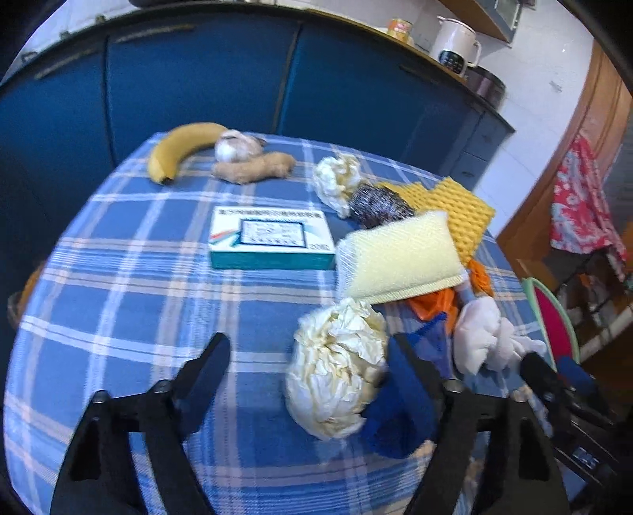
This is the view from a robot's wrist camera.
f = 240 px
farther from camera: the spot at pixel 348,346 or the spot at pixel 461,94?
the spot at pixel 461,94
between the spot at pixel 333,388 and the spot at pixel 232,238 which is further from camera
the spot at pixel 232,238
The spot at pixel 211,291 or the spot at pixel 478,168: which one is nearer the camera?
the spot at pixel 211,291
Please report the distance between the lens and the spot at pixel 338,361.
9.8 cm
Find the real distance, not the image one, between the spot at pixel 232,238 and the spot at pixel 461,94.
94.3 cm
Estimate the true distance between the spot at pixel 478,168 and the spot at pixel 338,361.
140.4 cm
